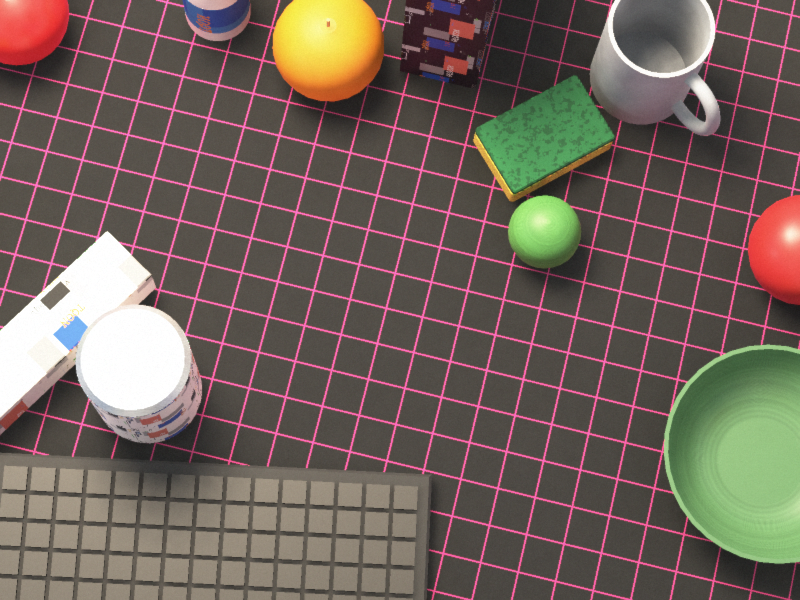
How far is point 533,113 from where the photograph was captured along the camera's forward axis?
134.7cm

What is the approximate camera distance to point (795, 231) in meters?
1.287

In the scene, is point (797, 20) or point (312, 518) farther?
point (797, 20)

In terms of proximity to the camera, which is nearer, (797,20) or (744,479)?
(744,479)

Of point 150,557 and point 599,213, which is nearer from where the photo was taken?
point 150,557

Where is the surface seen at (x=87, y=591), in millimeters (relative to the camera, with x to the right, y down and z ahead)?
(-210, 196, 1265)

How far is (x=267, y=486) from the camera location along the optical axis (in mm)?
1286

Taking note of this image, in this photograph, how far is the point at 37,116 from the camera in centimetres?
136.2

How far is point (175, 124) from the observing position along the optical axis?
53.70 inches

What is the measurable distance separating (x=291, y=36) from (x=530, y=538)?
385 millimetres

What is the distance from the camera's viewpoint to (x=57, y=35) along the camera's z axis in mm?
1335

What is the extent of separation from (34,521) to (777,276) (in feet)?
1.751

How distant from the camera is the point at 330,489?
1.287 meters

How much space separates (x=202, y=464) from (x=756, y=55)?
1.654ft

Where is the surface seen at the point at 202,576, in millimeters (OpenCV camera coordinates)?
(-133, 186, 1270)

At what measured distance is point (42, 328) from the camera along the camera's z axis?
1.287 metres

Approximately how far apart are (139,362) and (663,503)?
378 millimetres
